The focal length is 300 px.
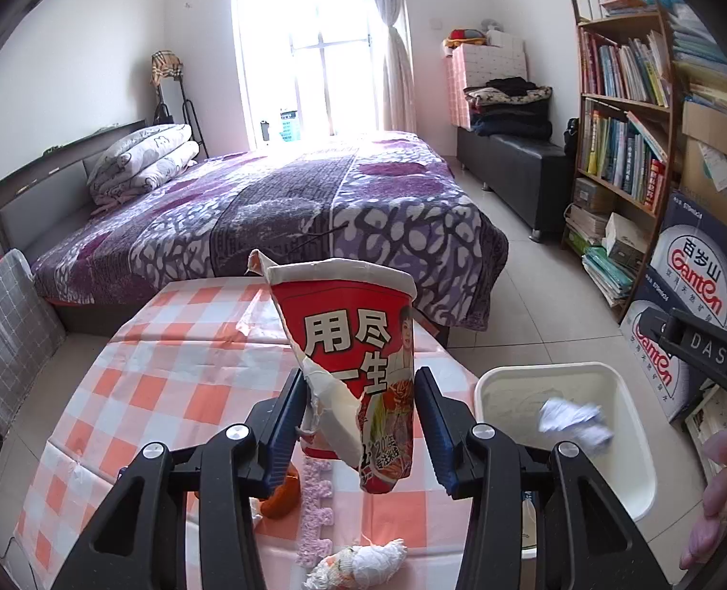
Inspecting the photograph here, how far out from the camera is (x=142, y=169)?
1.200 meters

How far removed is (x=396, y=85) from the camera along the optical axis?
183.2cm

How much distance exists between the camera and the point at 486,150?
146.7 centimetres

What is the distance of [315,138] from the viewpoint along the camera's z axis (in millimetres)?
2284

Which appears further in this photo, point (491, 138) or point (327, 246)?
point (491, 138)

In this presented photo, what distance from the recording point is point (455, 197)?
53.7 cm

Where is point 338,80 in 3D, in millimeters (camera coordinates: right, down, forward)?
(-200, -1791, 1975)

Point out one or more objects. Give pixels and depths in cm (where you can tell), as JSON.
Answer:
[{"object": "torn red noodle cup", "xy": [357, 365], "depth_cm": 9.6}, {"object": "purple bed", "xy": [281, 212], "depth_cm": 54.1}, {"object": "worktop", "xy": [142, 399], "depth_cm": 30.2}, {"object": "pink crochet strip", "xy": [310, 520], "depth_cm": 19.1}, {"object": "white wad", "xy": [357, 564]}, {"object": "orange scrap", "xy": [281, 497], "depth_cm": 20.1}]

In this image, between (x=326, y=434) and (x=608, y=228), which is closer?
(x=326, y=434)

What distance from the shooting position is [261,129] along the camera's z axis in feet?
7.573

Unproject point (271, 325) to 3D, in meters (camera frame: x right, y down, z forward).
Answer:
(-0.129, 0.042, 0.401)

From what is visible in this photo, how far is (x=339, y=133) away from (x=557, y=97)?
1753 millimetres

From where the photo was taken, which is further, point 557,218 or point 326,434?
point 557,218

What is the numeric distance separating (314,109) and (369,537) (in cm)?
266.8

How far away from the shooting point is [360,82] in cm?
198.0

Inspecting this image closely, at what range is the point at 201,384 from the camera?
32.4 centimetres

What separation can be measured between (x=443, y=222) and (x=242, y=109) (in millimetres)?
2455

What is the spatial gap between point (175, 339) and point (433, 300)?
0.438 meters
